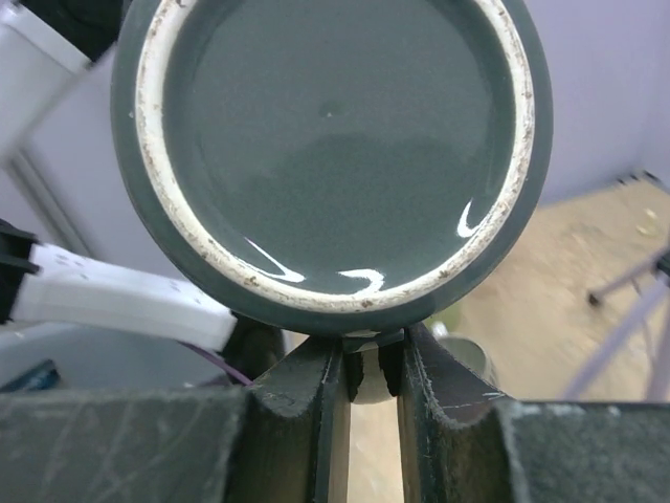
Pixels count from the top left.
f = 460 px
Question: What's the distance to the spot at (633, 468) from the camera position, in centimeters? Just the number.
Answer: 3.0

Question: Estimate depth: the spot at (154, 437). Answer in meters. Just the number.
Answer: 0.034

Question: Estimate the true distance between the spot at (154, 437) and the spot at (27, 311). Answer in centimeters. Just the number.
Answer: 46.3

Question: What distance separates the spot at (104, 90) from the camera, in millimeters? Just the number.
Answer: 660

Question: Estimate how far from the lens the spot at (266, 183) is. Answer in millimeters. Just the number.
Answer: 89

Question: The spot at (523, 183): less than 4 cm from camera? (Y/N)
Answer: N

